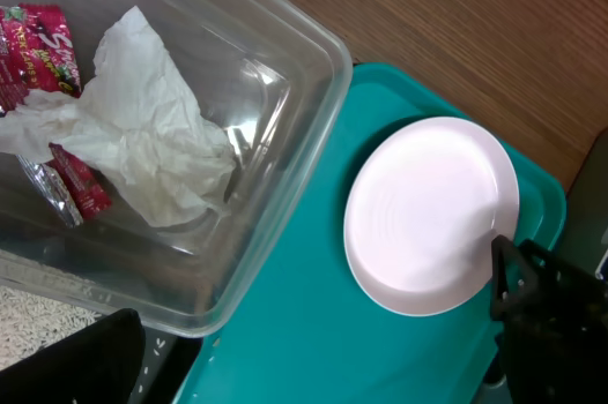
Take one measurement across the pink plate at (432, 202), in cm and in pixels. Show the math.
Physical size ≈ 18.5 cm
Edge pixels: (380, 305), (479, 126)
Size in pixels = √((479 − 380)² + (305 − 126)²) = 205 px
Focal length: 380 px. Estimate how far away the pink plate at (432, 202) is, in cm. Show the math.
Distance = focal length × physical size / size in pixels = 380 × 18.5 / 205 = 34.3 cm
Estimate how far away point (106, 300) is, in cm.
19.2
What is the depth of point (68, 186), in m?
0.230
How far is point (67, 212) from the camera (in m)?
0.229
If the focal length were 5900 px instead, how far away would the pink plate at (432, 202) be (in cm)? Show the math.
Distance = focal length × physical size / size in pixels = 5900 × 18.5 / 205 = 532.4 cm
